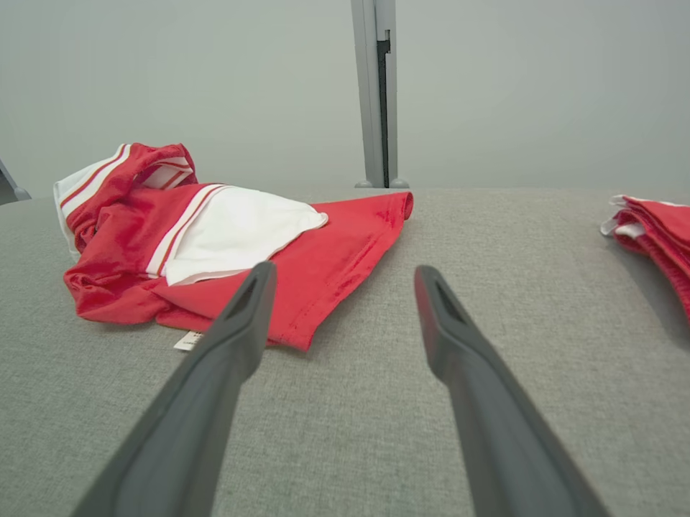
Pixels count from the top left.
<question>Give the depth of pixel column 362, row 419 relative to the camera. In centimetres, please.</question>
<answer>17.7 centimetres</answer>
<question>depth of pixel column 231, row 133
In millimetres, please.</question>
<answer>704 millimetres</answer>
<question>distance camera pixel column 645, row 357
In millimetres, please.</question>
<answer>187 millimetres</answer>
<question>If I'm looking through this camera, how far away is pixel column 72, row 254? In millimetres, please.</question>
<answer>312 millimetres</answer>
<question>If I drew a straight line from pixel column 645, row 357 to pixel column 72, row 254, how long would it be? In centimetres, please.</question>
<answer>43.5 centimetres</answer>
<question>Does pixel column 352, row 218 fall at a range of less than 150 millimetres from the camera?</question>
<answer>no</answer>
